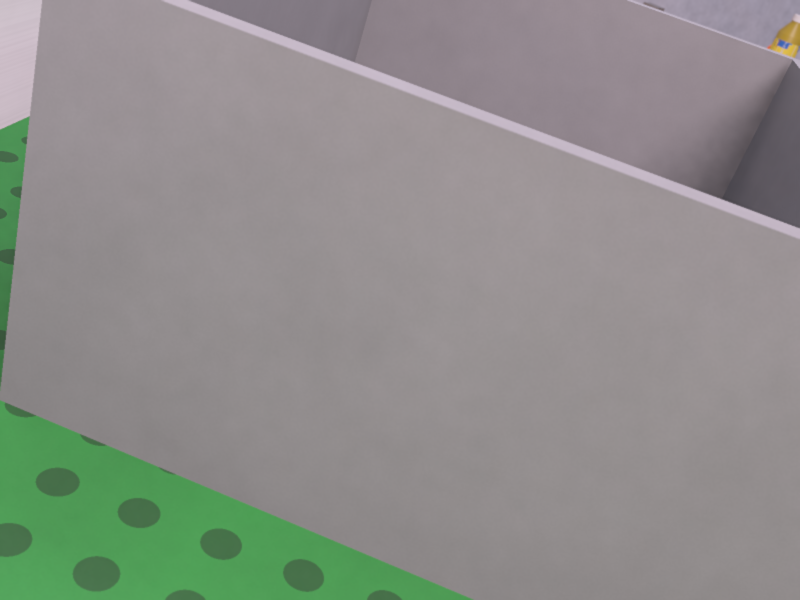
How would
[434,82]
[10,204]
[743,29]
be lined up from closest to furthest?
[10,204]
[434,82]
[743,29]

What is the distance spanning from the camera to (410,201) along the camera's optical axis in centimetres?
28.0

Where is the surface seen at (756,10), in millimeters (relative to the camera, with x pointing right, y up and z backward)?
(1670, 1356, -4287)

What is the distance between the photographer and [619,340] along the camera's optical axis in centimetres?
28.2

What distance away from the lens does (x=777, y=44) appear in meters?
2.115

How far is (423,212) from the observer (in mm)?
281

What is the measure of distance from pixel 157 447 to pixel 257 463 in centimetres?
4.0

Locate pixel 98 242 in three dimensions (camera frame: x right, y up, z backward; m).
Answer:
(-0.104, 0.020, -0.314)

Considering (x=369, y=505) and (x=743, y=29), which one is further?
(x=743, y=29)

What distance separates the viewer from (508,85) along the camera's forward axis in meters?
0.646

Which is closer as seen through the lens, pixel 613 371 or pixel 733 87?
pixel 613 371

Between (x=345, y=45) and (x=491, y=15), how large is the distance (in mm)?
103

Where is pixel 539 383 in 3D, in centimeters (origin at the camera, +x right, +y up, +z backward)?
(4.5, -2.7, -29.5)

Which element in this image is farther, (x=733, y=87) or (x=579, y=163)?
(x=733, y=87)

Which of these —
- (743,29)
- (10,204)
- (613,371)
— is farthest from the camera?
(743,29)

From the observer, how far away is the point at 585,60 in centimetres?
62.7

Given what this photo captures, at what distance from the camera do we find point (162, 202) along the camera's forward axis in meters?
0.302

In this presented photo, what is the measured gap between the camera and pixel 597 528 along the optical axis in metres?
0.313

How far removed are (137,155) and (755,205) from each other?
15.20 inches

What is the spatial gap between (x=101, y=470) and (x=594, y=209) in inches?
8.00

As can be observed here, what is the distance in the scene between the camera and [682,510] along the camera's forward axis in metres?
0.302

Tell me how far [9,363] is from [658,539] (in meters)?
0.245

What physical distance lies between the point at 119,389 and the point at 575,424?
0.166m
